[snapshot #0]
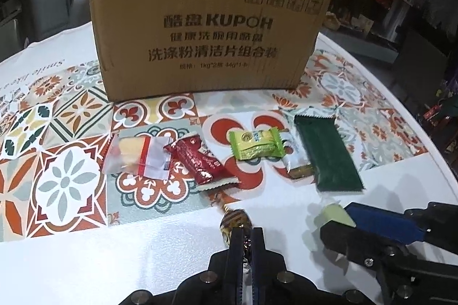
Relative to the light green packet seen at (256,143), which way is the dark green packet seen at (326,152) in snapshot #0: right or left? right
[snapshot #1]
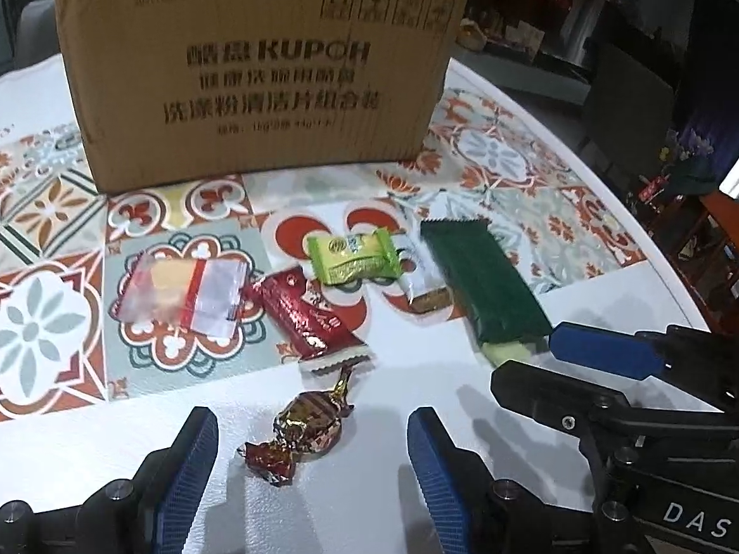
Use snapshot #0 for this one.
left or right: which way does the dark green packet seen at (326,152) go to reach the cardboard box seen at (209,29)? left
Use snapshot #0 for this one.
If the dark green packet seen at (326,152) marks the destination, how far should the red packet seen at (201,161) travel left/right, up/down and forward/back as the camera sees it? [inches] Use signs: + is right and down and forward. 4.3, -0.5, 1.5
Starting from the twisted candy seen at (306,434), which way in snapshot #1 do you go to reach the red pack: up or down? up
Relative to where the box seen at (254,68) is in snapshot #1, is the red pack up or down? down
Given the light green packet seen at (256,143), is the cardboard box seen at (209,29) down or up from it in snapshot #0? up
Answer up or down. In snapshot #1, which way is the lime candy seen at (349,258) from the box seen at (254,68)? down
